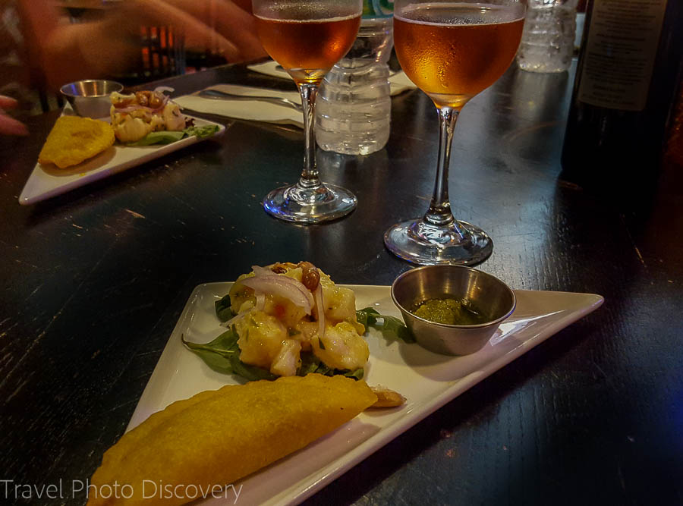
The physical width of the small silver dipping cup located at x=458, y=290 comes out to seven centimetres.
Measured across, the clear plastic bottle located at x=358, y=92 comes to six centimetres.
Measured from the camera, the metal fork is eighty-six centimetres away.
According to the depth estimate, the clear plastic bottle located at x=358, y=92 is seventy-five centimetres from the camera.
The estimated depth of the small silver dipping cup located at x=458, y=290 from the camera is fifty-four centimetres.
